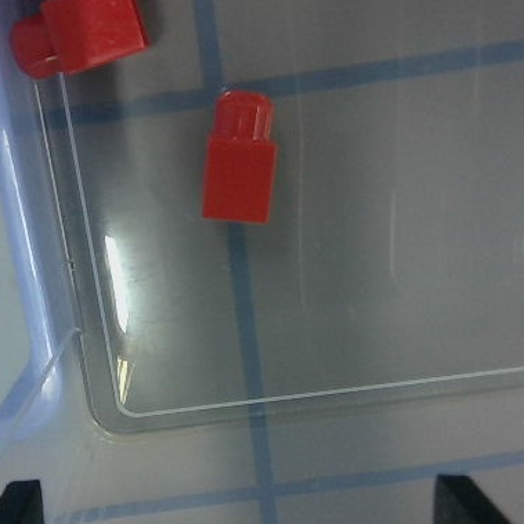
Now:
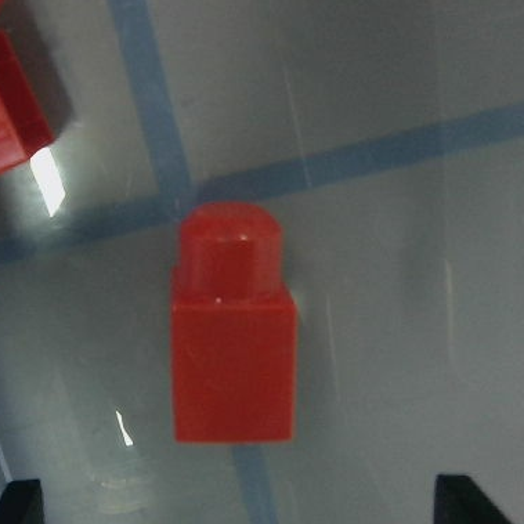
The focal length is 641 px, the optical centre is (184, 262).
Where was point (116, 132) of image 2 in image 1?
[184, 48]
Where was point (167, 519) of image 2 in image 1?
[186, 299]
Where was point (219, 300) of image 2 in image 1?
[235, 138]
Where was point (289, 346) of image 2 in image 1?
[271, 168]
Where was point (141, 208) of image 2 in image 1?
[193, 95]
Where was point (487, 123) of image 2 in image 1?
[399, 65]
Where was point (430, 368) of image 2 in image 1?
[356, 215]
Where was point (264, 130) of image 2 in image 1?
[269, 56]
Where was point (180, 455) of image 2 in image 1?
[199, 257]
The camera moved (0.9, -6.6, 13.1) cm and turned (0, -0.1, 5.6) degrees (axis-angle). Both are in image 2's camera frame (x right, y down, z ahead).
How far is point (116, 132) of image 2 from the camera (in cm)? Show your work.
Match in image 1: (184, 48)
Lens distortion: small
Without the rotation = (184, 48) rotated by (0, 0.1, -5.6) degrees = (164, 49)
Disparity in y = 49 - 132 = -83 px
Pixels from centre = 49 - 262 = -213 px
Depth = (focal length × move down - pixels from centre × move ahead) / disparity = (641 × (-6.6) - (-213) × 13.1) / (-83) = (-4230.6 - (-2790.3)) / (-83) = -1440.3 / (-83) = 17.4 cm
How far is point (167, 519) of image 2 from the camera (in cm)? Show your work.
Match in image 1: (186, 299)
Lens distortion: small
Without the rotation = (186, 299) rotated by (0, 0.1, -5.6) degrees = (191, 299)
Disparity in y = 299 - 519 = -220 px
Pixels from centre = 299 - 262 = 37 px
Depth = (focal length × move down - pixels from centre × move ahead) / disparity = (641 × (-6.6) - 37 × 13.1) / (-220) = (-4230.6 - 484.7) / (-220) = -4715.3 / (-220) = 21.4 cm
